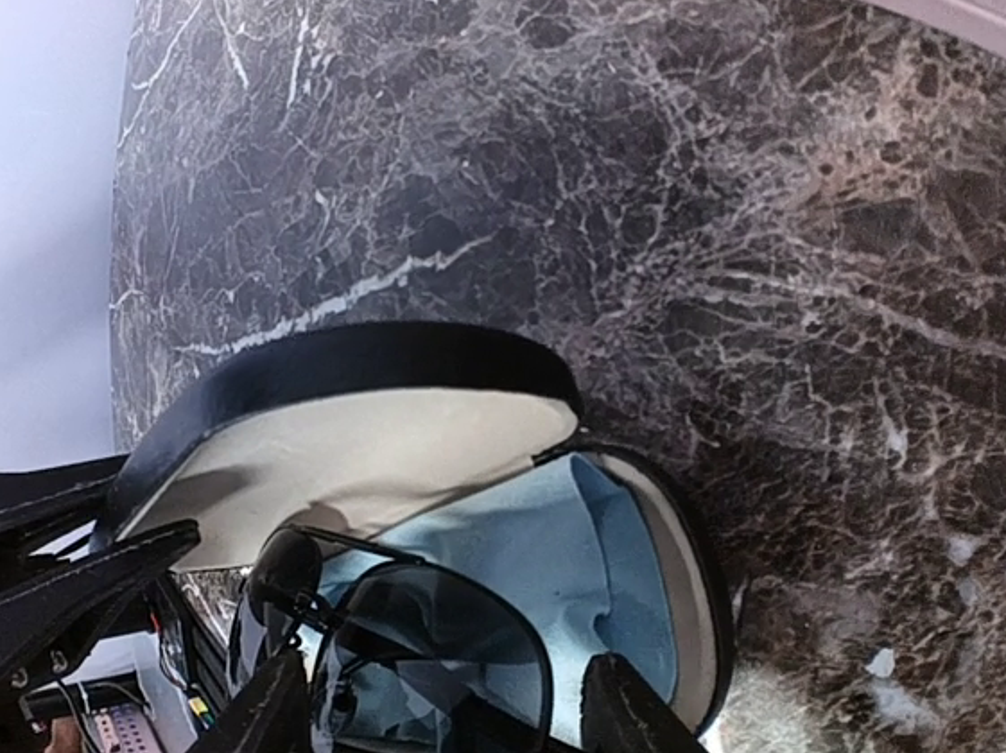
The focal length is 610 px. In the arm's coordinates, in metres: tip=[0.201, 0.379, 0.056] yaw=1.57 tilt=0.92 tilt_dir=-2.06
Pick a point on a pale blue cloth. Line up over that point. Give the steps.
Pale blue cloth: at (556, 538)
Going straight down, the gripper lands at: (460, 678)
Offset right in the image ≈ 0.000 m
Offset up in the image ≈ 0.020 m
Image right, in the arm's axes = (cos(yaw), sin(yaw)) = (cos(1.57), sin(1.57)) = (0.001, 1.000)
Image up, in the arm's axes = (-sin(yaw), cos(yaw)) = (-1.000, 0.001)
Move = offset right × image right + offset up × image up = 0.000 × (0.001, 1.000) + 0.020 × (-1.000, 0.001) = (-0.020, 0.000) m
Goal = tip + move = (0.201, 0.379) + (-0.020, 0.000) = (0.181, 0.379) m
Length of the move = √((-0.020)² + 0.000²) = 0.02000 m
Lined up before the move (within 0.02 m)? 0.02000 ≥ 0.02, so no
